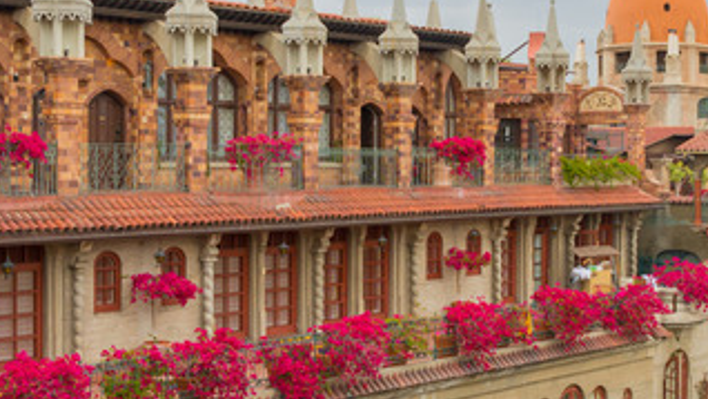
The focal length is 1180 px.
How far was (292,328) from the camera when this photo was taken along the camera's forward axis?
29919 millimetres

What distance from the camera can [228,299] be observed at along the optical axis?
28679 millimetres

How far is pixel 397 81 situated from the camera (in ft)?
106

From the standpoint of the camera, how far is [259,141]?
2828 cm

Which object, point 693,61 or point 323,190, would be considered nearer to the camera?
point 323,190

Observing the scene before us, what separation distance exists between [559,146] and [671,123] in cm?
3702

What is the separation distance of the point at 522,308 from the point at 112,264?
11.4 metres

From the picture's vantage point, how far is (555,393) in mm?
32740

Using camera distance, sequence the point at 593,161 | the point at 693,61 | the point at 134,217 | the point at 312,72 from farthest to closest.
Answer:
the point at 693,61 → the point at 593,161 → the point at 312,72 → the point at 134,217

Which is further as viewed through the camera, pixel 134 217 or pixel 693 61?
pixel 693 61

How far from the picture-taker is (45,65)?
83.0 feet

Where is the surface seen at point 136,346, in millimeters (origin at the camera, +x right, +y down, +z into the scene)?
(-4757, 3264, 26763)

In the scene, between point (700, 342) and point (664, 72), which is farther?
point (664, 72)

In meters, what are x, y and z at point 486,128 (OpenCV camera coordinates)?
(4.03, -2.16, 35.82)

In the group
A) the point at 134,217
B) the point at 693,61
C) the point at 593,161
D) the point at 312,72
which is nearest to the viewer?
the point at 134,217

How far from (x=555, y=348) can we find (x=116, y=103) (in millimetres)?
13362

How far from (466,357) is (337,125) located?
25.9ft

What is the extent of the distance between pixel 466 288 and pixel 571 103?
9847 millimetres

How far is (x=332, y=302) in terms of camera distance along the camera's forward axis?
101ft

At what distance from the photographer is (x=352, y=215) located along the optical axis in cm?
2916

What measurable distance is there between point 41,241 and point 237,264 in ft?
20.1

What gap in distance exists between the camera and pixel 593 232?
38.5 metres

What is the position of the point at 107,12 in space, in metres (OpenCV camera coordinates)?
(-5.56, -4.26, 28.04)
